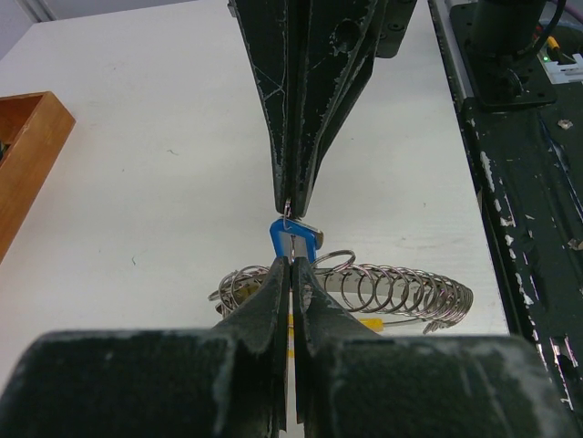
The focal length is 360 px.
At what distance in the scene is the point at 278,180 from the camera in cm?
14.2

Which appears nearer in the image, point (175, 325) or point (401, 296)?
point (401, 296)

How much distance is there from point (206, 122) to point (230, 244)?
0.174 m

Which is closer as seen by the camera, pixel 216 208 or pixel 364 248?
pixel 364 248

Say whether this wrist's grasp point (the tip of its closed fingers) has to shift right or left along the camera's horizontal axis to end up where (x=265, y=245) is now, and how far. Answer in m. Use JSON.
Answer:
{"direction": "left", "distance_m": 0.025}

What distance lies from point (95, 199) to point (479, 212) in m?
0.377

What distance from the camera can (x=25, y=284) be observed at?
0.329 m

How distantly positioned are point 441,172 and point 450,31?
0.730ft

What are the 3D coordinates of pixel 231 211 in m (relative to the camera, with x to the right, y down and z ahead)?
(-0.062, -0.007, 0.338)

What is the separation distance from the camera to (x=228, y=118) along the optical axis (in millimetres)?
415

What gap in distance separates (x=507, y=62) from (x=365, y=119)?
16.1cm

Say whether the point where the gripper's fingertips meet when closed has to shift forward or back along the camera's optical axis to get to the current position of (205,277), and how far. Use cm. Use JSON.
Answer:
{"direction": "forward", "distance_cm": 15.4}

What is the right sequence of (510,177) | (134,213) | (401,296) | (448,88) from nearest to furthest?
1. (401,296)
2. (510,177)
3. (134,213)
4. (448,88)

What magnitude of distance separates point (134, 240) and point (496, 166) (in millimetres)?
340

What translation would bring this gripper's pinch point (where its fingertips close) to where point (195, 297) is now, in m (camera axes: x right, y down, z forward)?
(-0.082, 0.046, 0.145)

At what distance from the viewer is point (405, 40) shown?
443mm

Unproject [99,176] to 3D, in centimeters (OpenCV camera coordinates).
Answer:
(-22.1, -4.7, 39.6)

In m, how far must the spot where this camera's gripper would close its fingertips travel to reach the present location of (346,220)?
0.170

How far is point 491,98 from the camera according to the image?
0.351 metres

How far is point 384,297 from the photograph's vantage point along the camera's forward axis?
0.160 metres

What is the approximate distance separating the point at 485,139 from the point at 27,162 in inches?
18.74

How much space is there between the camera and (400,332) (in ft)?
0.830

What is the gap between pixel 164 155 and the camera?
397 millimetres

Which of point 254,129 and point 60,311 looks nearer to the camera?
point 60,311

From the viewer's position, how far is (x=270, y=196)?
0.341m

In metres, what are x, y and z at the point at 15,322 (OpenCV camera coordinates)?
(-0.247, 0.091, 0.308)

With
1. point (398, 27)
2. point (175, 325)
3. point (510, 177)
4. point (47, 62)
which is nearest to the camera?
point (398, 27)
